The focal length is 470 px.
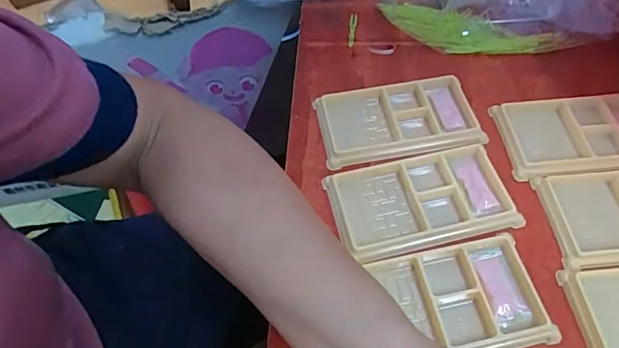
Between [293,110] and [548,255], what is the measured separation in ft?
0.797

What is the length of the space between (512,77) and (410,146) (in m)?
0.130

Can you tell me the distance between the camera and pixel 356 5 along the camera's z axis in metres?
0.521

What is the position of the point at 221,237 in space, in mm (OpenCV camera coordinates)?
(-47, 34, 259)

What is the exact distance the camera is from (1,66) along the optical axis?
214mm

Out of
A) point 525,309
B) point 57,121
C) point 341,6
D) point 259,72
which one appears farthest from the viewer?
point 259,72

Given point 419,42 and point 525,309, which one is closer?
point 525,309

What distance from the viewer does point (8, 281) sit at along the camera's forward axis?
23.6 cm

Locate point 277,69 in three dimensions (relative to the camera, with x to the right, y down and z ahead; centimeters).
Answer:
(-4.0, -13.4, 60.6)

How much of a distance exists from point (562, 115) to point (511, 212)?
0.412 ft

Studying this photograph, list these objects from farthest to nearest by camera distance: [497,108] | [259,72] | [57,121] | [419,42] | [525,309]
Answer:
1. [259,72]
2. [419,42]
3. [497,108]
4. [525,309]
5. [57,121]

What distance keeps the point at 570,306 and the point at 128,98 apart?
313 millimetres

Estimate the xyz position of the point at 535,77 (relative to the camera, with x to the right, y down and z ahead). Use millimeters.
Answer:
(213, -90, 428)

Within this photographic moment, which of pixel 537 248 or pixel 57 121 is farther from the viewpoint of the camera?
pixel 537 248

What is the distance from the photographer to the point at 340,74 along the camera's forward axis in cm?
44.7

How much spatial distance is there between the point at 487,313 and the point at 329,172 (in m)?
0.160

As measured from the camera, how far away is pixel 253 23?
1.821 ft

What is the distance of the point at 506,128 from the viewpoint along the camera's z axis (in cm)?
41.0

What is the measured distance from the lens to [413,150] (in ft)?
1.277

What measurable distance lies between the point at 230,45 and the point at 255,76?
5.5 cm

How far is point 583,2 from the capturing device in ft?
1.428

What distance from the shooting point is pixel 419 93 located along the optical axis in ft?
1.418

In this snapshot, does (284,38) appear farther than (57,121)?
Yes
